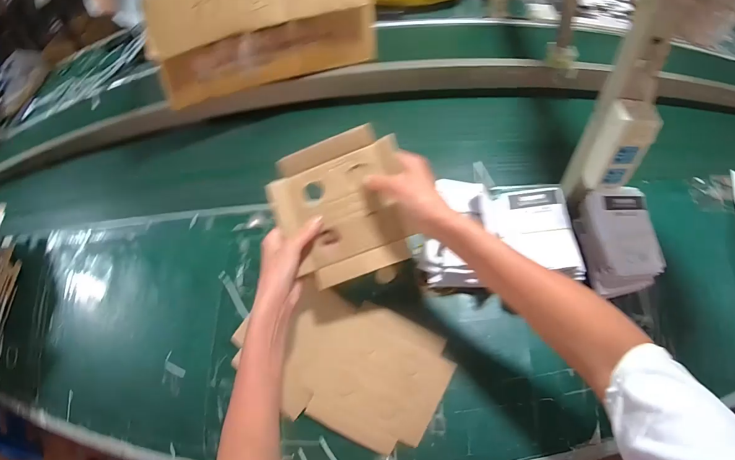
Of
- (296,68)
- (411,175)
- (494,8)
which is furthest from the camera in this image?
(494,8)

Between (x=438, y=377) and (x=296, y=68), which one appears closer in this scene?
(x=438, y=377)

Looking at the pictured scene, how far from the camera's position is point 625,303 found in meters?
0.454

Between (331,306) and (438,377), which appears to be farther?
(331,306)

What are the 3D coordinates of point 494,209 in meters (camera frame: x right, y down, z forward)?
(0.165, -0.027, 0.480)

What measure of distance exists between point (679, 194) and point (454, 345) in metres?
0.481

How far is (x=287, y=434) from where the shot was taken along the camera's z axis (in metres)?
0.437

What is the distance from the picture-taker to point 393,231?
0.449 metres

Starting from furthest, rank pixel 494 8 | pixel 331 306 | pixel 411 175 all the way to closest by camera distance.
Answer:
pixel 494 8 → pixel 331 306 → pixel 411 175

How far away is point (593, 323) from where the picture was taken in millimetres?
288

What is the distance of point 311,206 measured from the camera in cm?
45.7

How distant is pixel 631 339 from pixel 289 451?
42.0cm

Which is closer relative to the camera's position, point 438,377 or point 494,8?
point 438,377

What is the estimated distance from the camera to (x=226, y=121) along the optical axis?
655 mm

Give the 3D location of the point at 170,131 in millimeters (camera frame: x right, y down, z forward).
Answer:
(-392, -188, 656)

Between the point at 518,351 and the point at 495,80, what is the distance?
465 mm

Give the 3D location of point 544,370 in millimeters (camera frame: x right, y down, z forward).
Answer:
(221, 182, 424)

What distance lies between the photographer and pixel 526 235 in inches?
18.05

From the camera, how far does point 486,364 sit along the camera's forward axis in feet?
1.462

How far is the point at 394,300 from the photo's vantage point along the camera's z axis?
502mm

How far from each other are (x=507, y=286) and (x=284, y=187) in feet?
0.926

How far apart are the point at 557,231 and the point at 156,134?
0.724 m

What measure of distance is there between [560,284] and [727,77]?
1.845 ft
